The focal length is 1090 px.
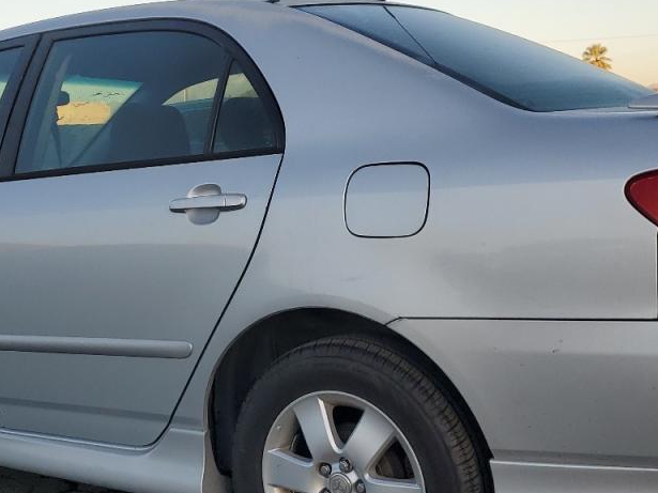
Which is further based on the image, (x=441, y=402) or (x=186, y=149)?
(x=186, y=149)

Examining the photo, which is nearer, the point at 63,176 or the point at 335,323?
the point at 335,323

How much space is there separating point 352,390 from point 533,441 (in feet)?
1.43

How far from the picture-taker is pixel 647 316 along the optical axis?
7.43 feet

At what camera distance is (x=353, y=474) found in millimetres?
2609

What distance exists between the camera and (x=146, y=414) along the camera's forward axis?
2987 mm

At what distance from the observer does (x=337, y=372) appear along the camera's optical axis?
2.58m

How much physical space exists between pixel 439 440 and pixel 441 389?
12 centimetres

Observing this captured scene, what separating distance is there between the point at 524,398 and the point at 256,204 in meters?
0.82

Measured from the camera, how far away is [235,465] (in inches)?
110

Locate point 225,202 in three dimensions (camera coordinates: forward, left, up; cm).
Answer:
(277, 27, 11)

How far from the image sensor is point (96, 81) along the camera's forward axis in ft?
10.8

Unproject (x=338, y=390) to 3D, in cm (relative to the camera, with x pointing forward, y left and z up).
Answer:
(259, -2, -34)

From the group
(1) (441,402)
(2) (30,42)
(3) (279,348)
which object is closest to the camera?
(1) (441,402)

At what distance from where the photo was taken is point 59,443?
10.5 feet

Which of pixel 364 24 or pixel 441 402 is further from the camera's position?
pixel 364 24

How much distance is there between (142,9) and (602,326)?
68.9 inches

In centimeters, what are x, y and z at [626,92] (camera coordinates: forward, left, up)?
(315, -84, 44)

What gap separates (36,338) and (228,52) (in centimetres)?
100

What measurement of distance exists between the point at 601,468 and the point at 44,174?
71.5 inches

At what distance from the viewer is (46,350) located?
313 centimetres

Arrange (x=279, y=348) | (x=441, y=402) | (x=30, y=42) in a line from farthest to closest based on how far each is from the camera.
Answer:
(x=30, y=42) > (x=279, y=348) > (x=441, y=402)

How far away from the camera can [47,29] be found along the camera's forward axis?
3.48 metres
